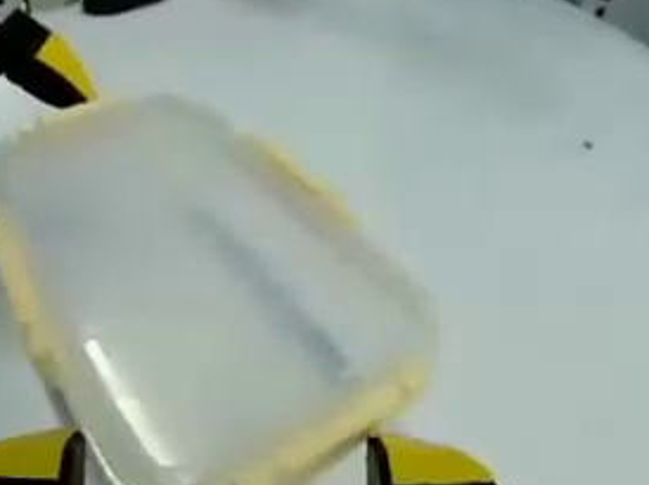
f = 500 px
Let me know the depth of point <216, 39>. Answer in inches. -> 17.2 in or so.
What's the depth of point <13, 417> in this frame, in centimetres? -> Estimated at 16.3 cm.
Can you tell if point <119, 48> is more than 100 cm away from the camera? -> nope
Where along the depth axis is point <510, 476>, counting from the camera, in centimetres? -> Somewhere near 18.4 cm.
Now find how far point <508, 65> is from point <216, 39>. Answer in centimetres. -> 31.1 cm or so.
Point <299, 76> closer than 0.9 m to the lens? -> yep
